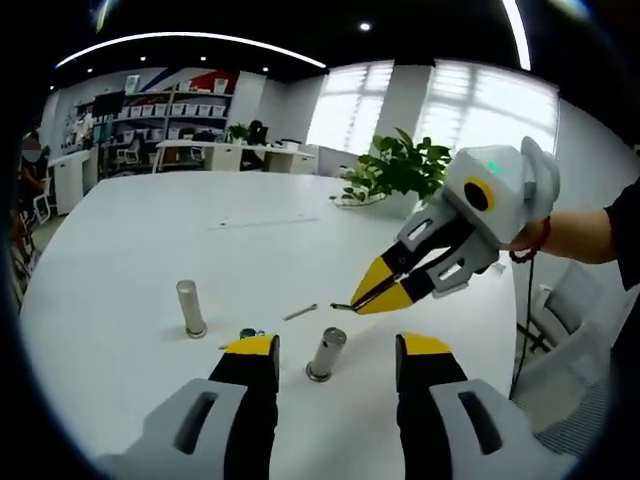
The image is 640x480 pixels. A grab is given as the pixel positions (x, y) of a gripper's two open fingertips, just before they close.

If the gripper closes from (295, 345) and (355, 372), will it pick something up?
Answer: Yes

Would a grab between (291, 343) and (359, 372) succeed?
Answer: Yes

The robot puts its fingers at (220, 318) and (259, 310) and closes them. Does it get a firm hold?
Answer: No

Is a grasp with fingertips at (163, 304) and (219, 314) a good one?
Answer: Yes

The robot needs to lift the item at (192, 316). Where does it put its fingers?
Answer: [[171, 312], [209, 305]]

